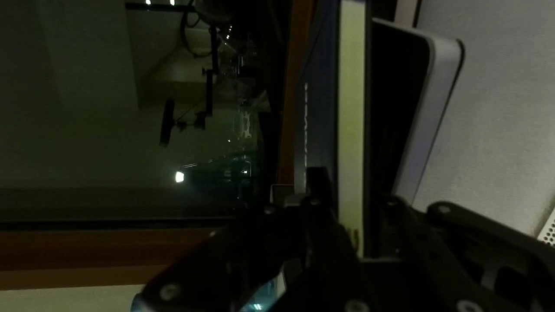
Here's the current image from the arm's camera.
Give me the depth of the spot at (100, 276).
48 cm.
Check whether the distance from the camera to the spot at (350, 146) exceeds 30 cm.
No.
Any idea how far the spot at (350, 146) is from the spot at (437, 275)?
6 cm.
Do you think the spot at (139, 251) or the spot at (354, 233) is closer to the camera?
The spot at (354, 233).
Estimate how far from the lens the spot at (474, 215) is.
12 cm.
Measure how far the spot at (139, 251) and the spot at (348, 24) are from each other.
50 cm.
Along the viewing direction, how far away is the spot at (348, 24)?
12 cm.
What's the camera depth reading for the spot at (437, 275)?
8 cm.
